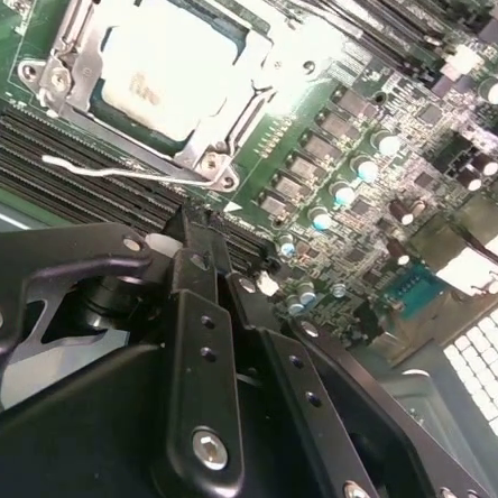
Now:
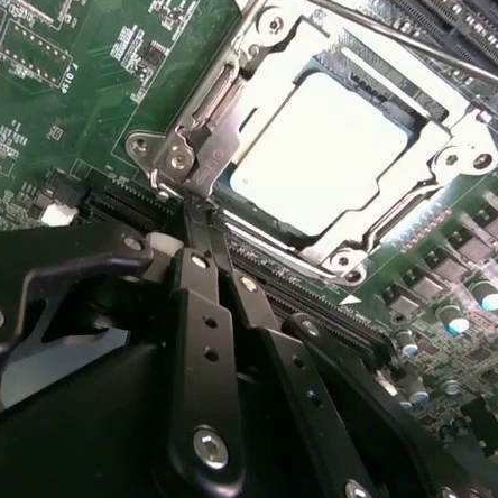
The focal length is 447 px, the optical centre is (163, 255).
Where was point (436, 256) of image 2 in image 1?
[292, 158]
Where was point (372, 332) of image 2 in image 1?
[258, 238]
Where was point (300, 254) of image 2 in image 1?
[174, 160]
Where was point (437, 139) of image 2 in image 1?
[262, 47]
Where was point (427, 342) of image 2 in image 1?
[307, 245]
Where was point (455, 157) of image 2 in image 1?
[281, 63]
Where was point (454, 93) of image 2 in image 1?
[272, 9]
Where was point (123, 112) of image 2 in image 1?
[12, 44]
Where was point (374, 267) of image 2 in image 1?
[244, 173]
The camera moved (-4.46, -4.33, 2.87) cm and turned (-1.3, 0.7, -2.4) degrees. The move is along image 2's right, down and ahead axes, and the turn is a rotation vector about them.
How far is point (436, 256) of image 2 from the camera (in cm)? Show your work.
Same point in image 1: (292, 158)
Lens distortion: small
With the camera's turn undone = (292, 158) rotated by (1.3, -0.7, 2.4) degrees = (291, 153)
Disparity in x = 291 - 436 = -145 px
Pixels from centre = 291 - 163 = 128 px
Depth = (focal length × move right - pixels from centre × move ahead) / disparity = (447 × (-4.46) - 128 × 2.87) / (-145) = (-1993.62 - 367.36) / (-145) = -2360.98 / (-145) = 16.3 cm
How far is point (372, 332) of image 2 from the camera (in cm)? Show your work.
Same point in image 1: (258, 238)
Lens distortion: small
With the camera's turn undone = (258, 238) rotated by (1.3, -0.7, 2.4) degrees = (253, 232)
Disparity in x = 253 - 372 = -119 px
Pixels from centre = 253 - 163 = 90 px
Depth = (focal length × move right - pixels from centre × move ahead) / disparity = (447 × (-4.46) - 90 × 2.87) / (-119) = (-1993.62 - 258.3) / (-119) = -2251.92 / (-119) = 18.9 cm
